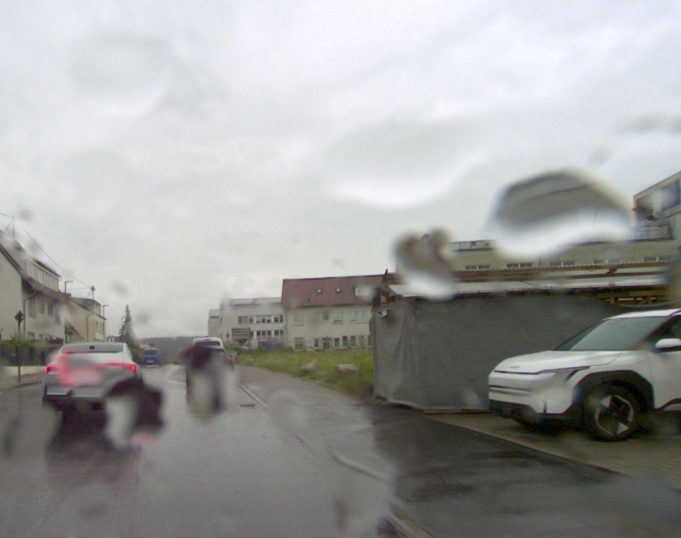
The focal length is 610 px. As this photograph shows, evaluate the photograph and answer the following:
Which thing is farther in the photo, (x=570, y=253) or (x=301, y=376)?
(x=570, y=253)

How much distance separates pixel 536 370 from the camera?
8.63 meters

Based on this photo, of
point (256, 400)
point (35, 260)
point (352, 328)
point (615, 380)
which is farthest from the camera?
point (352, 328)

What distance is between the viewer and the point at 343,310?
79580 mm

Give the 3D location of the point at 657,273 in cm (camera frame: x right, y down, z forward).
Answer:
(559, 21, 1352)

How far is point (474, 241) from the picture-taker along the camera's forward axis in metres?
83.9

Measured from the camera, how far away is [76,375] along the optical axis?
405 inches

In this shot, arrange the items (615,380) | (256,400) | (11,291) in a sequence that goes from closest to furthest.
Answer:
(615,380) → (256,400) → (11,291)

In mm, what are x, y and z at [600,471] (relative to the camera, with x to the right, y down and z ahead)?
(2383, 1976, 6624)

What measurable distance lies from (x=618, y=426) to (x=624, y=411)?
19 cm

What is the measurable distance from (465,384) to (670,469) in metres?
5.04

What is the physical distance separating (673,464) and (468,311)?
512 centimetres

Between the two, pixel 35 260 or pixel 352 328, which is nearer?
pixel 35 260

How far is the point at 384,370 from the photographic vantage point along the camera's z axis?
13.4m

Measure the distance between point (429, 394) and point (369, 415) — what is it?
3.55 feet

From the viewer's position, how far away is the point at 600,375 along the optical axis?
8.39 m

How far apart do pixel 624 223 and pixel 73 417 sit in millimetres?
83034

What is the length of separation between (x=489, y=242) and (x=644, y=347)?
76.5 m

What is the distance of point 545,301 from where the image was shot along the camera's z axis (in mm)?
11742

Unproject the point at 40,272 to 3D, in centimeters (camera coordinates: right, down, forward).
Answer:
(-2554, 7, 4822)

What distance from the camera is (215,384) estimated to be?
21.7m

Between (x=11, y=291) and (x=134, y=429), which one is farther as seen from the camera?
(x=11, y=291)

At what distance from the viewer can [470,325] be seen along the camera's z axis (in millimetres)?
11606
